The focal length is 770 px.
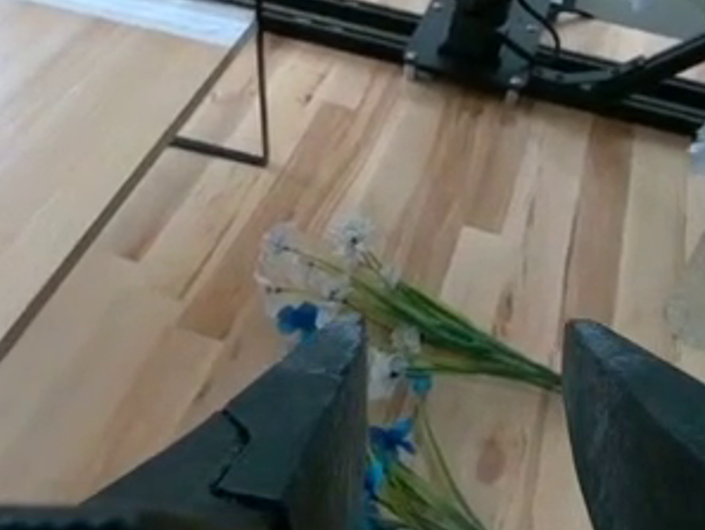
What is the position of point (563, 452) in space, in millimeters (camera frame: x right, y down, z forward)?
(139, 122, 499)

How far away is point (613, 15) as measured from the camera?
250.7 centimetres

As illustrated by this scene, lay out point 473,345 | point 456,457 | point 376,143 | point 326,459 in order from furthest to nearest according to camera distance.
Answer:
point 376,143
point 473,345
point 456,457
point 326,459

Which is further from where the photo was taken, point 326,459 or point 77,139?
point 77,139

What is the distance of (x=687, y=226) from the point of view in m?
0.647

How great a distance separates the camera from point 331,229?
2.047 ft

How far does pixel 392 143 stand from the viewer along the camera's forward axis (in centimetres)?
70.1

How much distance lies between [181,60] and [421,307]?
0.237m

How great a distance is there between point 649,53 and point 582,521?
1.836 feet

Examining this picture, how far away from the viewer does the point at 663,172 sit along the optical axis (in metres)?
0.691

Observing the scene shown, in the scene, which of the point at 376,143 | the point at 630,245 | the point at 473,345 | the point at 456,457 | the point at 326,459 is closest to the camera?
the point at 326,459

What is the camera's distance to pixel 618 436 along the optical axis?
0.271 feet

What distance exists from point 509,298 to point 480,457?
138mm

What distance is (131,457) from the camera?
0.486m

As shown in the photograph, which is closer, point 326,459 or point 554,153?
point 326,459

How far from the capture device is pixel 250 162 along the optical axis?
26.44 inches

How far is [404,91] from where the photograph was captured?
756mm

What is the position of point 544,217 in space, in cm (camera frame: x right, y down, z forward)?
(16.5, -4.1, 64.5)

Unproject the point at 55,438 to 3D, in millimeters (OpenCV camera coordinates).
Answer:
(-182, 106, 493)

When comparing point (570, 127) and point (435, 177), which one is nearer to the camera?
point (435, 177)

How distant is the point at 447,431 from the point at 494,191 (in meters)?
0.241

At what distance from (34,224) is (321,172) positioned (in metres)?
0.299

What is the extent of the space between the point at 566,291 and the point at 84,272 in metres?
0.364
